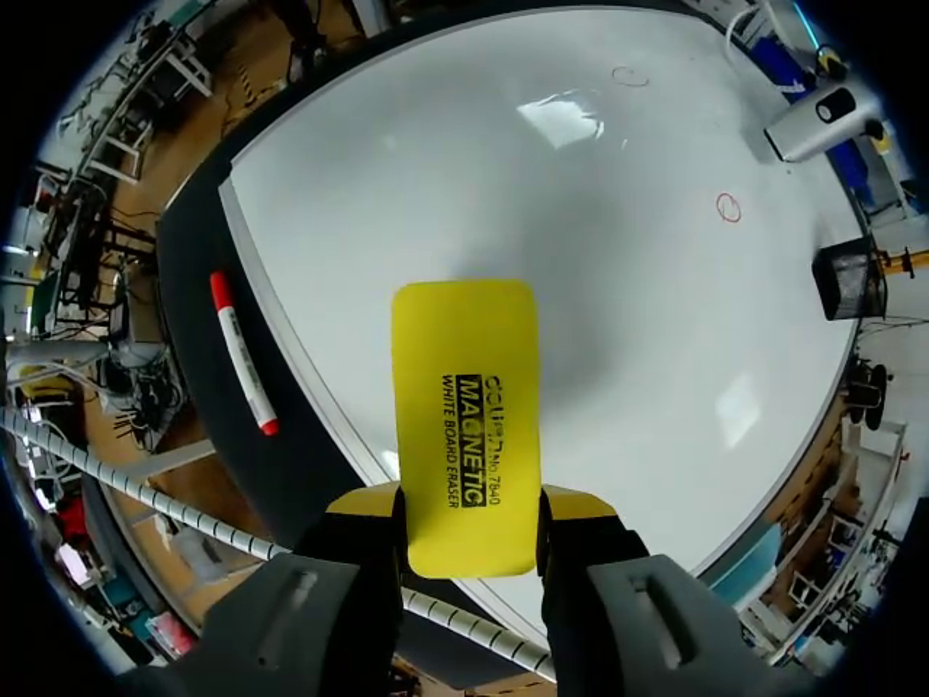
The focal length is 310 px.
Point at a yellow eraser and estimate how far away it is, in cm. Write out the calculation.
Pixel: (466, 334)
Opposite edges: (397, 432), (538, 425)
Size in the image = √((538 − 397)² + (432 − 425)²) = 141 px
Physical size ≈ 4.2 cm
Depth = focal length × physical size ÷ size in the image = 310 × 4.2 ÷ 141 = 9.2 cm
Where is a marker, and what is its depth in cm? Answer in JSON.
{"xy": [247, 373], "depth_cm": 18.1}
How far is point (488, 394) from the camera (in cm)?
8.9
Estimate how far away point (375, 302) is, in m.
0.182
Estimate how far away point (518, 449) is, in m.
0.088
